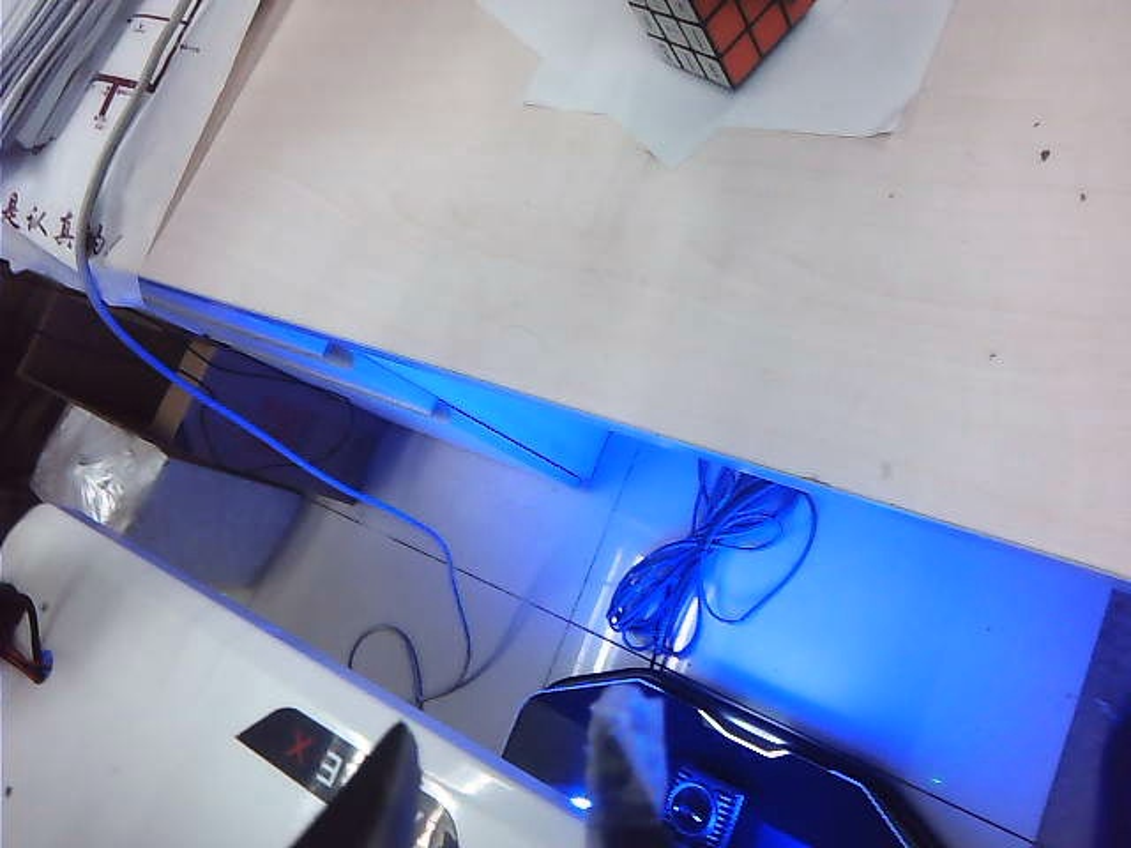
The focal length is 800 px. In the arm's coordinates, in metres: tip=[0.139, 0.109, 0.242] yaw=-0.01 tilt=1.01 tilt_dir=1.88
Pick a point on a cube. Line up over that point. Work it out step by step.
Cube: at (716, 39)
Spot straight below the gripper: (962, 756)
Error right in the image ≈ -0.016 m
Error up in the image ≈ 0.292 m
Image right, in the arm's axes = (cos(yaw), sin(yaw)) = (cos(-0.01), sin(-0.01)) = (1.000, -0.010)
Image up, in the arm's axes = (-sin(yaw), cos(yaw)) = (0.010, 1.000)
Move = error right × image right + error up × image up = -0.016 × (1.000, -0.010) + 0.292 × (0.010, 1.000) = (-0.013, 0.292) m
Target = tip + move = (0.139, 0.109) + (-0.013, 0.292) = (0.126, 0.401) m
Distance to move = √((-0.013)² + 0.292²) = 0.292 m
Already lined up (within 0.02 m)? 0.292 ≥ 0.02, so no
